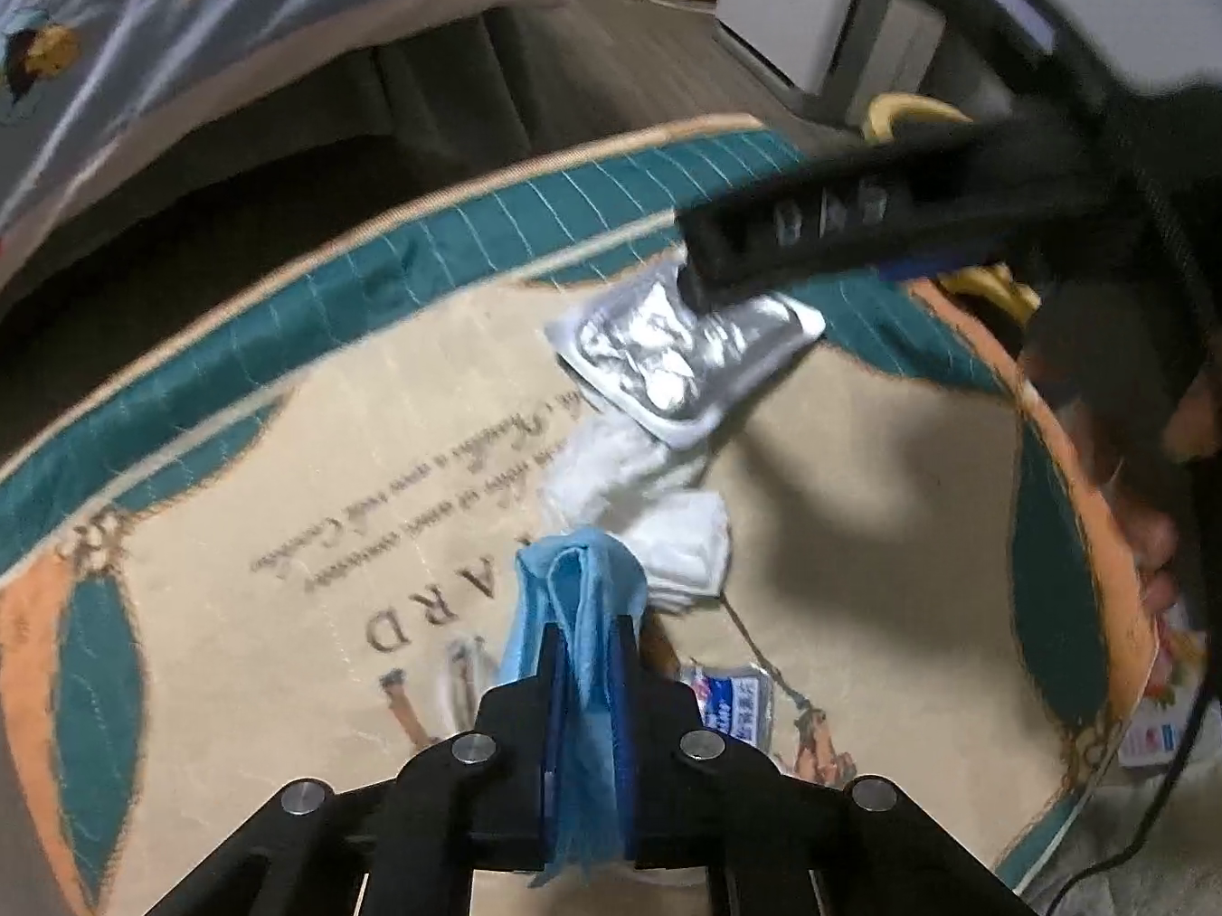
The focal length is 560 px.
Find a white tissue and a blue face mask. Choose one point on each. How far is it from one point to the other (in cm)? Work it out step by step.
White tissue: at (612, 478), depth ≈ 17.1 cm
Blue face mask: at (567, 589), depth ≈ 13.1 cm
Offset across the image ≈ 3.0 cm
Depth offset = 17.1 − 13.1 = 4.0 cm
Straight-line distance = √(offset across the image² + depth offset²) = √(3.0² + 4.0²) = 5.0 cm
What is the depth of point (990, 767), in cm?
15.1
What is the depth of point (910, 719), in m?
0.159
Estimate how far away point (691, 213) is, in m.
0.092
